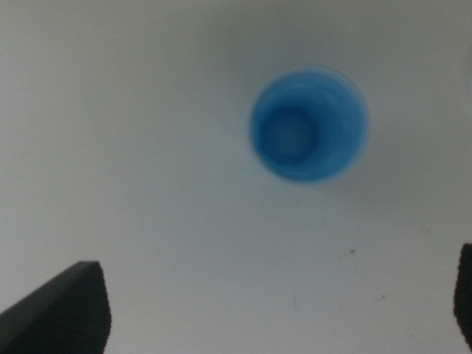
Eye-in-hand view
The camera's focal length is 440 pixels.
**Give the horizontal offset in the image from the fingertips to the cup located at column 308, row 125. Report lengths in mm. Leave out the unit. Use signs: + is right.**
31

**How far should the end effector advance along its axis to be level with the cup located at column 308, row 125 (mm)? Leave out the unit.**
219

